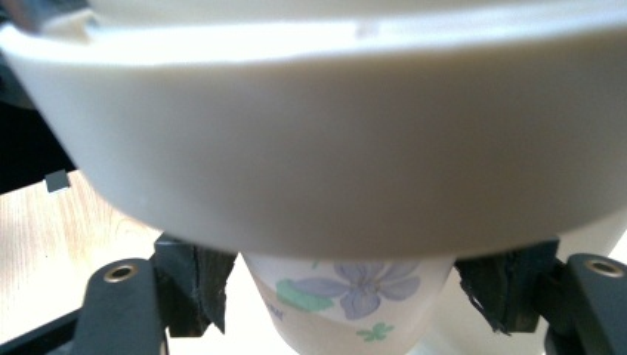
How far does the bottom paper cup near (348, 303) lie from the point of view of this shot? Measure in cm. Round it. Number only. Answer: 7
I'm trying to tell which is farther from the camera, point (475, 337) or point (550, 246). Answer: point (475, 337)
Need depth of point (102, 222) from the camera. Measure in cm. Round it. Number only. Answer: 30
